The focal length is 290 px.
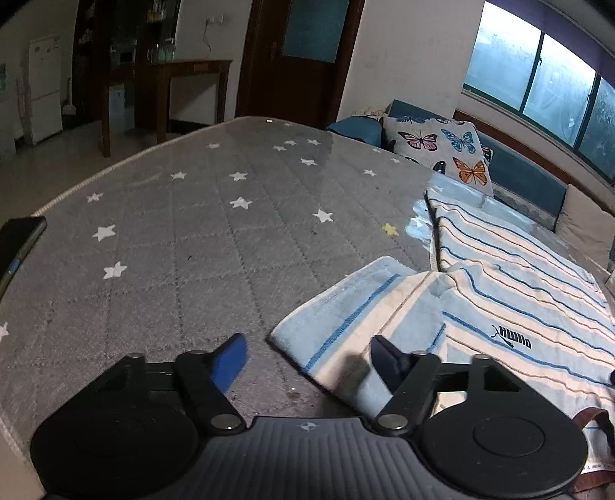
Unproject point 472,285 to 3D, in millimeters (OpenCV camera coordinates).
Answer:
(171, 16, 266)

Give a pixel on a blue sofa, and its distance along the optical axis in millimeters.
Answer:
(530, 177), 1410 millimeters

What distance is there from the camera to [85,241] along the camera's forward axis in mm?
216

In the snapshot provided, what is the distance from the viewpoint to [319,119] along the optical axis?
2.047 m

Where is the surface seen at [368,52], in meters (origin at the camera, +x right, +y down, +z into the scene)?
(0.406, -1.491, 1.504)

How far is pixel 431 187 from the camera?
0.471 meters

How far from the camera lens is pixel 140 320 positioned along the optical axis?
0.570ft

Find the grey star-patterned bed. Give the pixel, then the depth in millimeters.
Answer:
(191, 230), 256 millimeters

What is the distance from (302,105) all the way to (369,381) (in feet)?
7.591

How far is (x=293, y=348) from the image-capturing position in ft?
0.594

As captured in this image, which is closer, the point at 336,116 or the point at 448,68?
the point at 448,68

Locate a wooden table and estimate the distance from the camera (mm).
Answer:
[184,67], 1436 mm

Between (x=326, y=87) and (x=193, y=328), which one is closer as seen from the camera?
(x=193, y=328)

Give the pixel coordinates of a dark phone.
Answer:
(19, 239)

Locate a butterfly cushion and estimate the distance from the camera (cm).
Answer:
[442, 150], 132.8 cm

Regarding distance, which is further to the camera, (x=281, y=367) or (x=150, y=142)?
(x=150, y=142)

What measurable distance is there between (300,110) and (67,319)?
7.596 feet

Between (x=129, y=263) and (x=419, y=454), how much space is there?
24.4cm

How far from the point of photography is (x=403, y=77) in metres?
1.547

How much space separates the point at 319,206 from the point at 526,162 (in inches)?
73.93

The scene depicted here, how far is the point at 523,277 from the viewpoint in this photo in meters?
0.313

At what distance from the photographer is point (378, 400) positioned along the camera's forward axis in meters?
0.162
